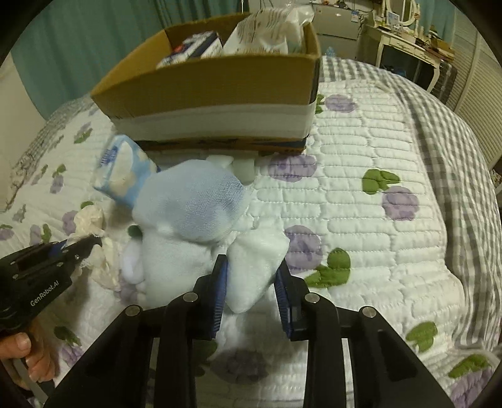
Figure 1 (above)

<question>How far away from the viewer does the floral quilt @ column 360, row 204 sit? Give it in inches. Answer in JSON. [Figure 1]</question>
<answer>{"answer_in": 6.1}</answer>
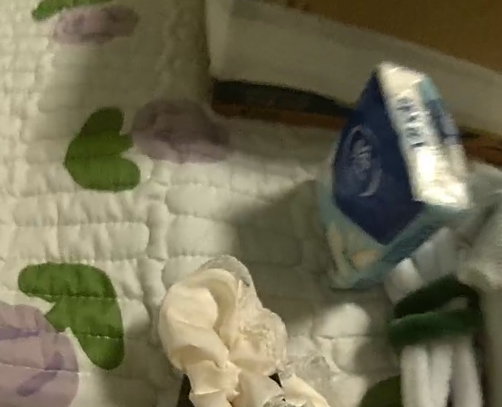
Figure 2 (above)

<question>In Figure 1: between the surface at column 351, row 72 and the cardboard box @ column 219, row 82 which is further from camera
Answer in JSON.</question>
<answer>{"answer": "surface at column 351, row 72"}</answer>
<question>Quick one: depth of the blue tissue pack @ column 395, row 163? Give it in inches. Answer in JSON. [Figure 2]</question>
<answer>{"answer_in": 4.5}</answer>
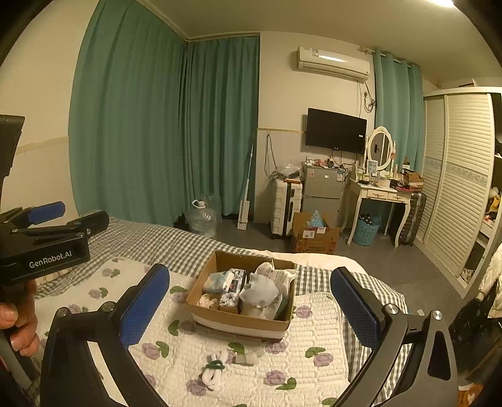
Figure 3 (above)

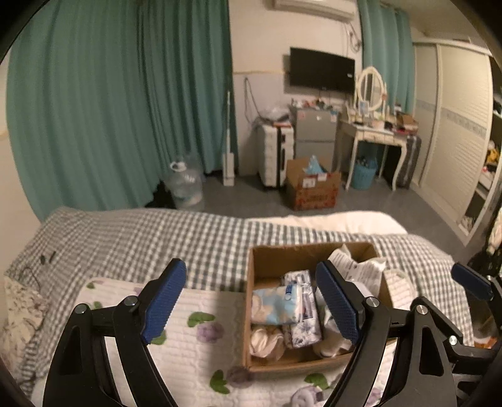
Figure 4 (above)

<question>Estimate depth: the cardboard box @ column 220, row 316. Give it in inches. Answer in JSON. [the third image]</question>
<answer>{"answer_in": 13.8}</answer>
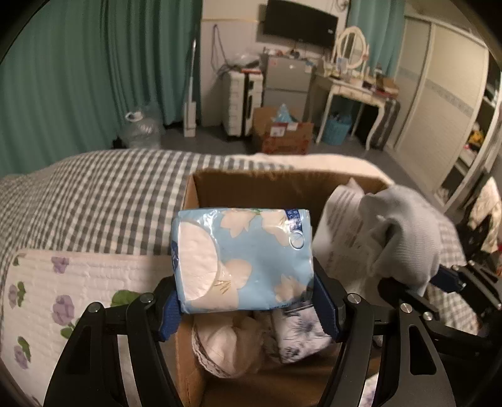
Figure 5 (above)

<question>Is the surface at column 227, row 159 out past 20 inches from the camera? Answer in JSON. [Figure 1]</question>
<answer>{"answer": false}</answer>
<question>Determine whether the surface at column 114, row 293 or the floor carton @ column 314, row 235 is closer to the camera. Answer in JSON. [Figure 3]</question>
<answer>{"answer": "surface at column 114, row 293"}</answer>
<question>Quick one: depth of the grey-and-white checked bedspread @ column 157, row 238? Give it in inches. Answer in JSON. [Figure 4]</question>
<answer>{"answer_in": 17.3}</answer>
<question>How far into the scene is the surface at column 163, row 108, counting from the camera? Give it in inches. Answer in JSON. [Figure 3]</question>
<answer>{"answer_in": 65.3}</answer>
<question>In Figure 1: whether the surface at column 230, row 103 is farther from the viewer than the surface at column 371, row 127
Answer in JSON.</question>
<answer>{"answer": false}</answer>
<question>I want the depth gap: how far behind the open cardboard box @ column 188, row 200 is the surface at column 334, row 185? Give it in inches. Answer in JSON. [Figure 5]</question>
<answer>{"answer_in": 1.6}</answer>
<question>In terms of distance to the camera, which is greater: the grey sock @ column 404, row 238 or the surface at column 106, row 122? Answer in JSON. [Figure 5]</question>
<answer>{"answer": "surface at column 106, row 122"}</answer>
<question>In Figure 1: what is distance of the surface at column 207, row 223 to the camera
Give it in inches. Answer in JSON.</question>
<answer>{"answer_in": 4.6}</answer>
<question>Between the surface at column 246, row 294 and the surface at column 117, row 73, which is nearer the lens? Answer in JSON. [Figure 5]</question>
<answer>{"answer": "surface at column 246, row 294"}</answer>
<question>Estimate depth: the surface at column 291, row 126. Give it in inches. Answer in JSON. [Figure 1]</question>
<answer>{"answer_in": 6.1}</answer>
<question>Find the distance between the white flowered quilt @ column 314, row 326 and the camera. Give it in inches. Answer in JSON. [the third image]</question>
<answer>{"answer_in": 16.0}</answer>
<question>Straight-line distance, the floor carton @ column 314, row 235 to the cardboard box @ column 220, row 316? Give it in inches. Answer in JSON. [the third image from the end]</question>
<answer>{"answer_in": 56.1}</answer>
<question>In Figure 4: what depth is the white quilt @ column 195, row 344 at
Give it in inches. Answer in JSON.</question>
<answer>{"answer_in": 10.3}</answer>
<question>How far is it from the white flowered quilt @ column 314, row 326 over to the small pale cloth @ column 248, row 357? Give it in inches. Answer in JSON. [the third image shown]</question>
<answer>{"answer_in": 7.2}</answer>
